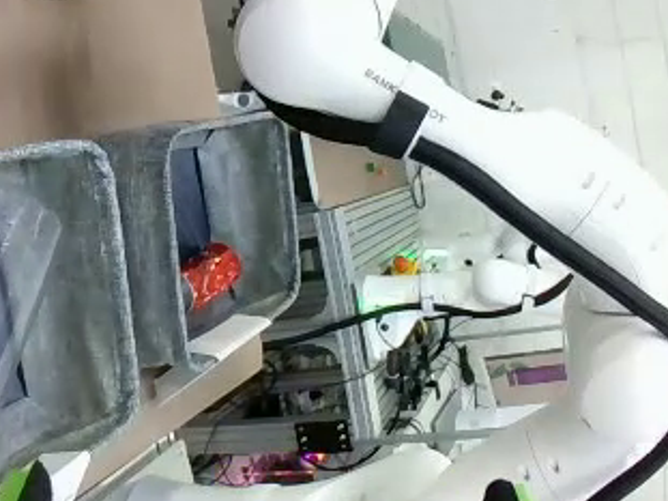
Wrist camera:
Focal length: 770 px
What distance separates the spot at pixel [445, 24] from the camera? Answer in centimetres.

Depth: 221 centimetres.

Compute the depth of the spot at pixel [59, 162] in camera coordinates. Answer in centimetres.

Maybe 48 centimetres.

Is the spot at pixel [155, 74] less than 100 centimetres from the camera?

Yes.

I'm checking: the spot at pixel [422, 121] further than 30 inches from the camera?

No.

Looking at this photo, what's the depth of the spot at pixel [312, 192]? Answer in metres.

Around 1.39 metres.

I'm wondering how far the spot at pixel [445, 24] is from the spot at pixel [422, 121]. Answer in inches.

Close to 71 inches.

